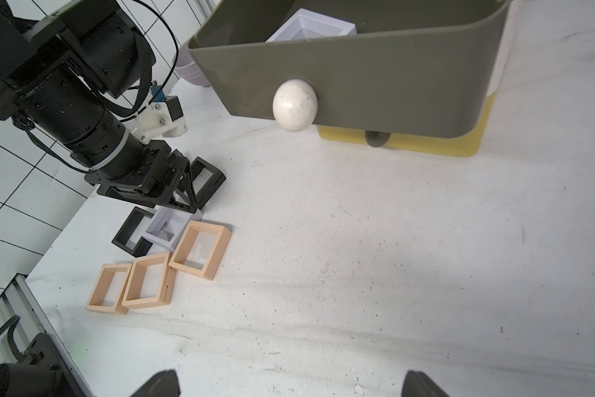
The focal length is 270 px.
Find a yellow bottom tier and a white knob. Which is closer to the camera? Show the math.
Yellow bottom tier: at (461, 147), depth ≈ 28.7 cm
White knob: at (296, 102), depth ≈ 15.9 cm
Compare the depths: 15.9 < 28.7
Closer to the camera: white knob
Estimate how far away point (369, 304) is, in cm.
27.0
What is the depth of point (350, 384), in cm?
24.6
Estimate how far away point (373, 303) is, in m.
0.269
